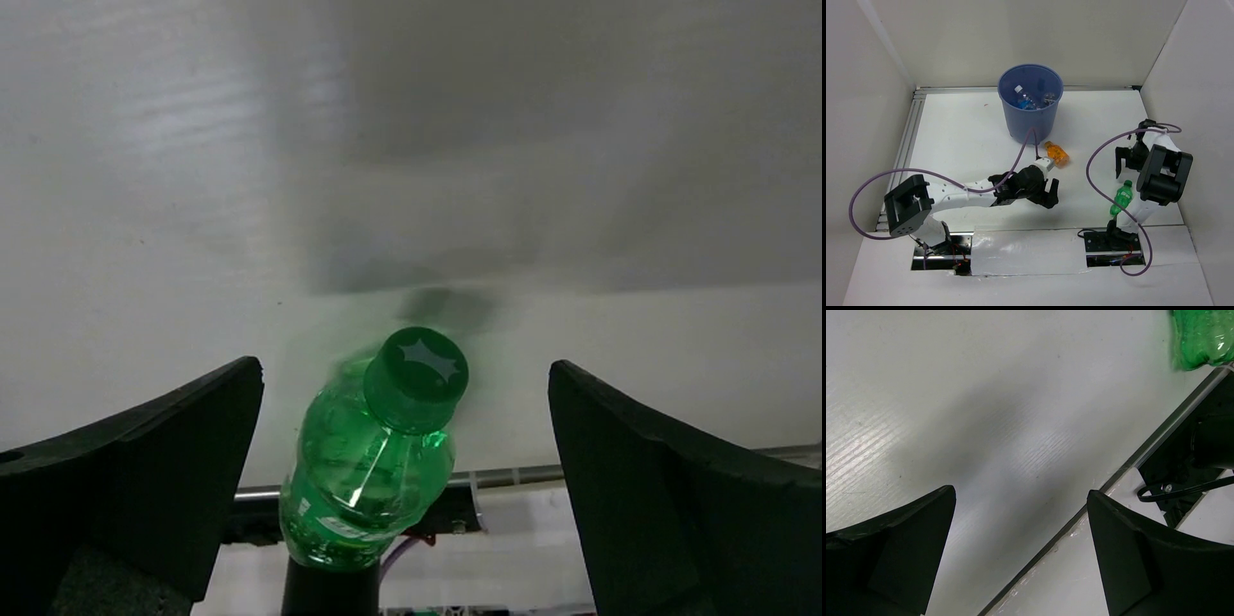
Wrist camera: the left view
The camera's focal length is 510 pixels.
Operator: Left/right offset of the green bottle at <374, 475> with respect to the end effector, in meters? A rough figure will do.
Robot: Left 0.01 m
